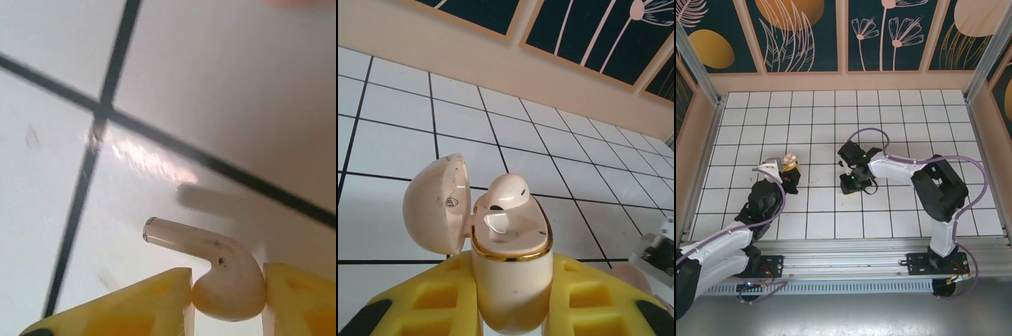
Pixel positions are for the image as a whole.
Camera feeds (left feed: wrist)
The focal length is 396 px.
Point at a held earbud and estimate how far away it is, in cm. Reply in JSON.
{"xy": [221, 281], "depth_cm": 9.1}
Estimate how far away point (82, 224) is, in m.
0.113
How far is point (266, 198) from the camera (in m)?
0.095
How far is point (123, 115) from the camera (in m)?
0.099
